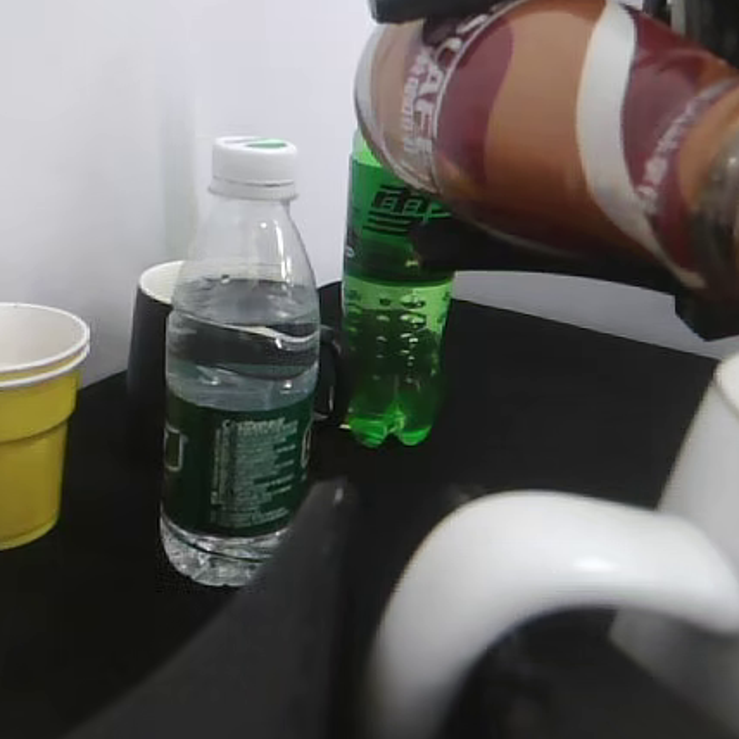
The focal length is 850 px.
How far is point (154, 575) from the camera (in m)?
0.343
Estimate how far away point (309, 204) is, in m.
0.697
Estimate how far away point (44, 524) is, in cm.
36.2
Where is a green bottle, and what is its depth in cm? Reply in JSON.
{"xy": [394, 320], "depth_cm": 46.6}
